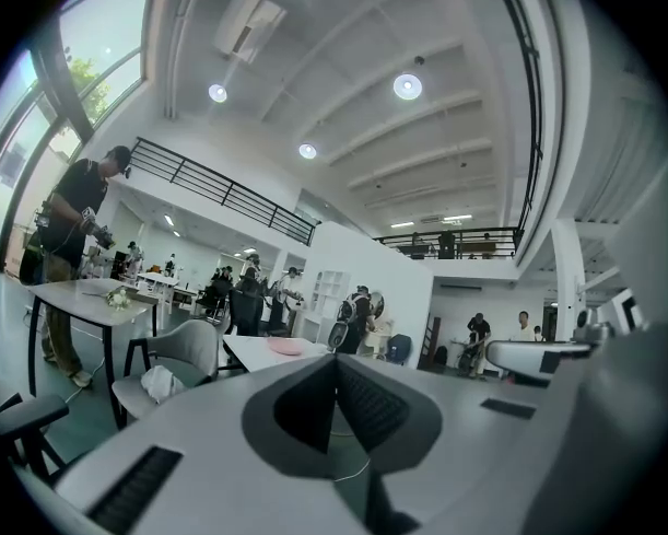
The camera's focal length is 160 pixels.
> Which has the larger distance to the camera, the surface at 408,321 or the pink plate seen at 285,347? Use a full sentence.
Of the surface at 408,321 and the pink plate seen at 285,347, the more distant from the viewpoint is the surface at 408,321.
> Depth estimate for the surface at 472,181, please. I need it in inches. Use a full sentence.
The camera sees the surface at 472,181 at a depth of 174.3 inches.
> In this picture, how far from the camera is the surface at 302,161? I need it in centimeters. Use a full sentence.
The distance between the lens and the surface at 302,161 is 550.9 centimeters.
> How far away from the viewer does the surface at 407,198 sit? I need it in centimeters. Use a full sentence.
The range from the camera to the surface at 407,198 is 654.0 centimeters.
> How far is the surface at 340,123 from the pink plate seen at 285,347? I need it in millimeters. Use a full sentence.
In the real scene, the surface at 340,123 and the pink plate seen at 285,347 are separated by 6185 millimeters, point to point.
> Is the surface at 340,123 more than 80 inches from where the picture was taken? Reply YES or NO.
YES.
